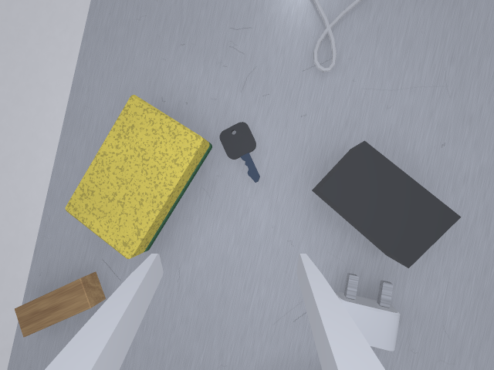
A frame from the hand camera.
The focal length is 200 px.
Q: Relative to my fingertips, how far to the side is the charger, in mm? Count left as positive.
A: -92
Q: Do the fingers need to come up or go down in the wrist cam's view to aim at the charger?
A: down
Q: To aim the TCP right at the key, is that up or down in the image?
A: up
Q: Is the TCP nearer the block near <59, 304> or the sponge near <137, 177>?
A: sponge
